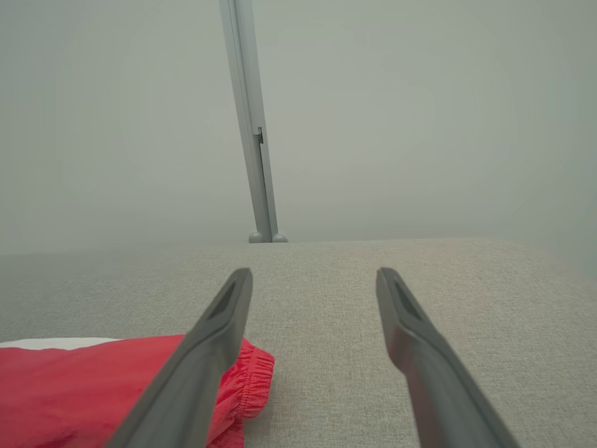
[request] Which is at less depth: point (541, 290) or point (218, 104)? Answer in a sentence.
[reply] Point (541, 290) is the nearer one.
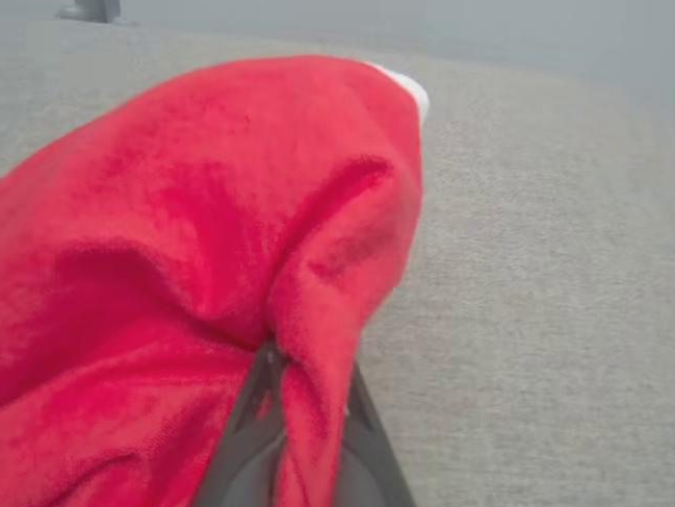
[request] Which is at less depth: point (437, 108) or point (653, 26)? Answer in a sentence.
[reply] Point (437, 108) is the nearer one.
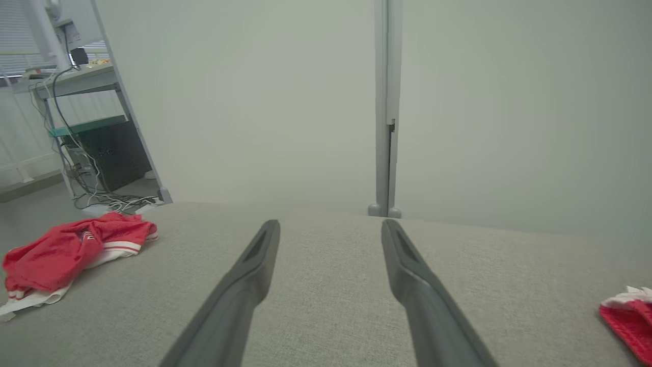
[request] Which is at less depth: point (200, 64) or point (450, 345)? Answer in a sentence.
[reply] Point (450, 345) is the nearer one.
